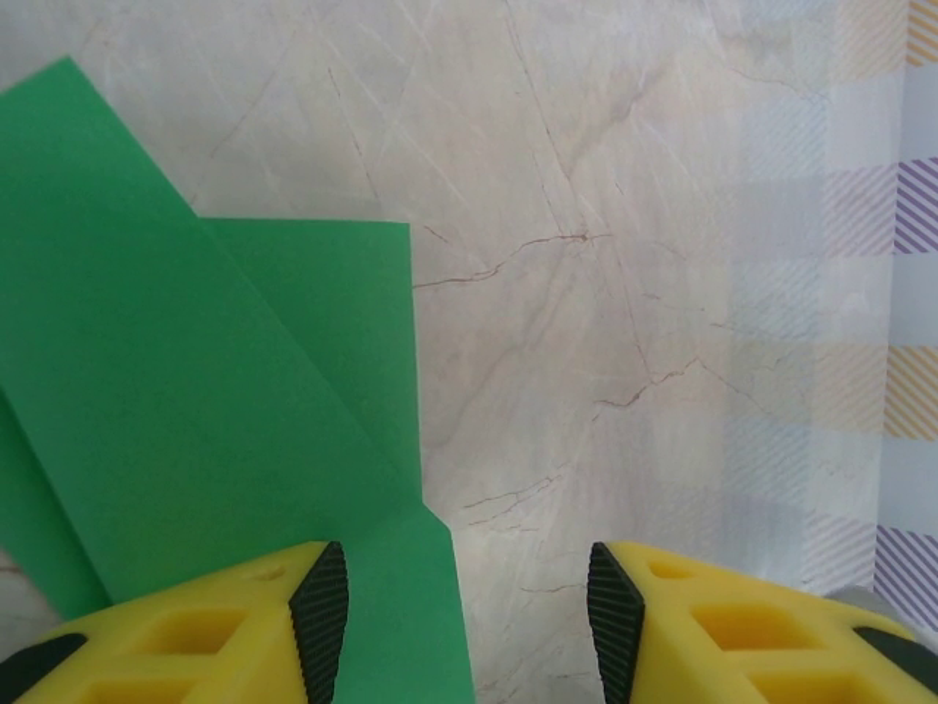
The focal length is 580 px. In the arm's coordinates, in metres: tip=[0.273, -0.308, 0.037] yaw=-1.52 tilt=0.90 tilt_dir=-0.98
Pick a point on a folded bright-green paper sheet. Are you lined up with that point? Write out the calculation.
Folded bright-green paper sheet: pixel (220, 411)
Going straight down, the gripper lands at: (391, 544)
Gap right in the picture ≈ -0.032 m
Gap up in the picture ≈ 0.028 m
Picture right, in the arm's axes = (cos(yaw), sin(yaw)) = (cos(-1.52), sin(-1.52)) = (0.051, -0.999)
Picture up, in the arm's axes = (-sin(yaw), cos(yaw)) = (0.999, 0.051)
Move = gap right × picture right + gap up × picture up = -0.032 × (0.051, -0.999) + 0.028 × (0.999, 0.051) = (0.026, 0.033) m
New position = tip + move = (0.273, -0.308) + (0.026, 0.033) = (0.299, -0.275) m
Distance to move = √(0.026² + 0.033²) = 0.042 m
Lined up (within 0.02 m)? 0.042 ≥ 0.02, so no
